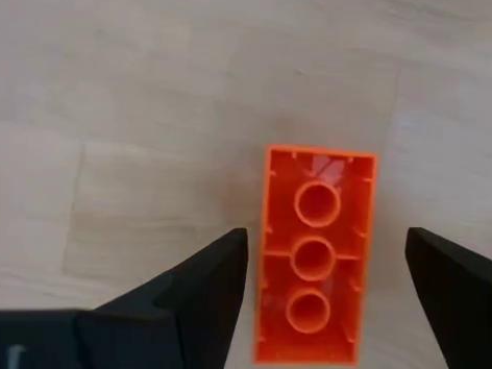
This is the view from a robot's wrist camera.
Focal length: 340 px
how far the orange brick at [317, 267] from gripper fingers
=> Roughly 0.021 m
